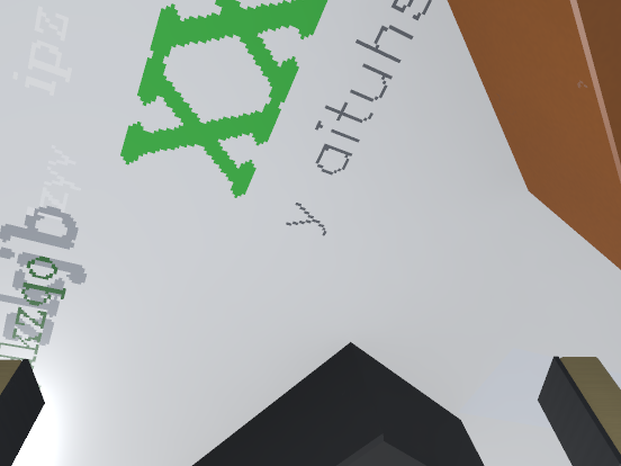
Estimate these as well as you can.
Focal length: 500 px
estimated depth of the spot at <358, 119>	3.2 inches
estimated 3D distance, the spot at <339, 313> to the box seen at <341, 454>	1.0 inches
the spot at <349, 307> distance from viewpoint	4.0 inches
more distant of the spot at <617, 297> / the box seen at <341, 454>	The spot at <617, 297>
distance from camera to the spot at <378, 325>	4.2 inches
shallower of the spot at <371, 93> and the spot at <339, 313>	The spot at <371, 93>
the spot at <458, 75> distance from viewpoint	3.1 inches
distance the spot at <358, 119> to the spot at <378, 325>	1.8 inches
